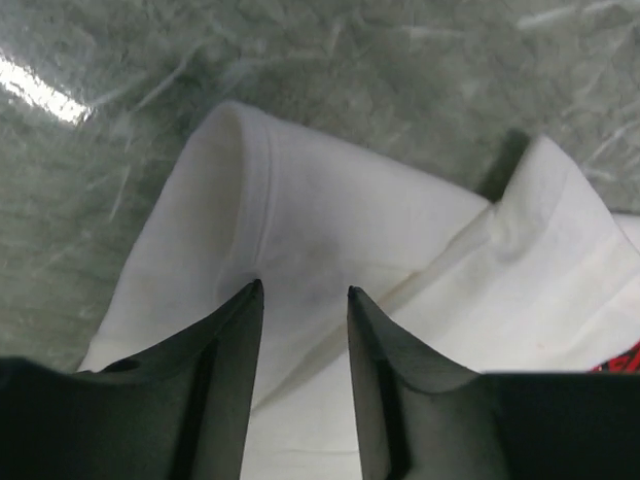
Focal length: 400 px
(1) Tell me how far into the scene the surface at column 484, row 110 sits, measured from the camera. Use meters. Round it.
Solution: That's 0.16 meters.
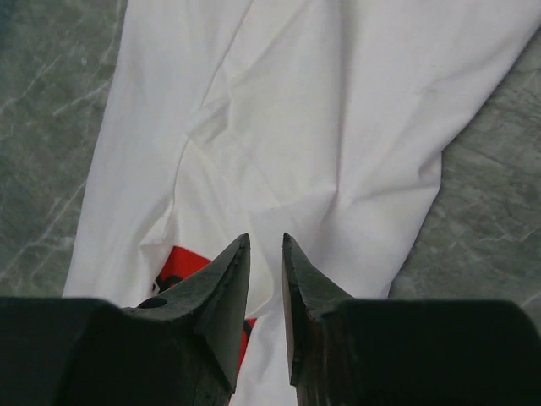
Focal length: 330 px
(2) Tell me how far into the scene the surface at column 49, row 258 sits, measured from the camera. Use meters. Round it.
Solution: That's 0.36 meters.
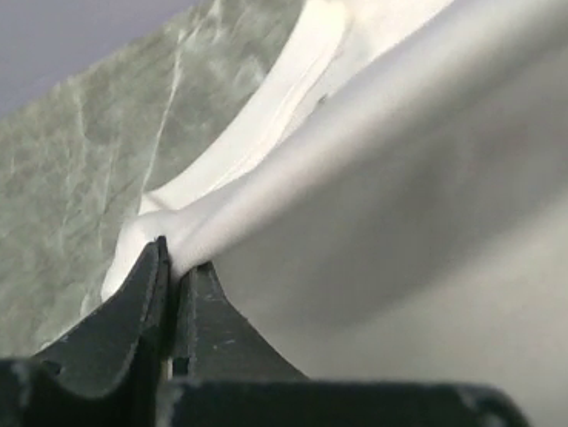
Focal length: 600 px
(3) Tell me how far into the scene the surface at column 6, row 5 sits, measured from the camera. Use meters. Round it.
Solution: That's 0.31 meters.
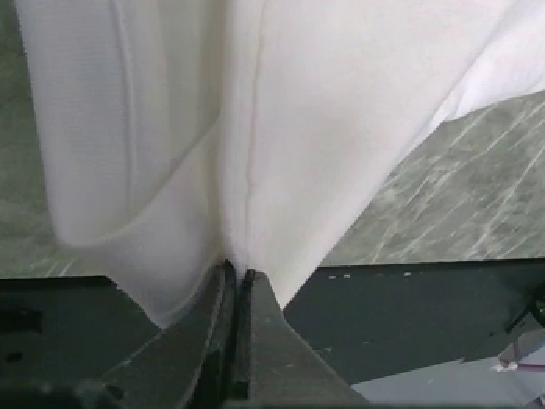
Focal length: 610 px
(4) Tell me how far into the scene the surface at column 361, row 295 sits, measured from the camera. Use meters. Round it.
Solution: That's 0.35 meters.
